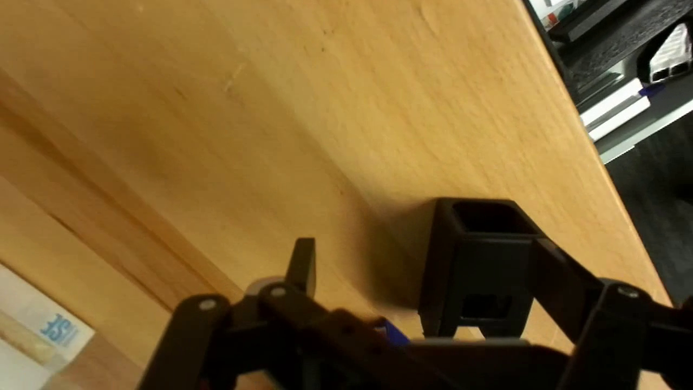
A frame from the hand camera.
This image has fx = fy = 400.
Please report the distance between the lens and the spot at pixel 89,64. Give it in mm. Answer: 189 millimeters
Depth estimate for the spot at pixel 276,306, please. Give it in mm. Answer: 108 millimeters
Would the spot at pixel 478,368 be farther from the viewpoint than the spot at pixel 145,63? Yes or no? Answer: no
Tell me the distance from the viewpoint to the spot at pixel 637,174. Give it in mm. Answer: 1292 millimeters
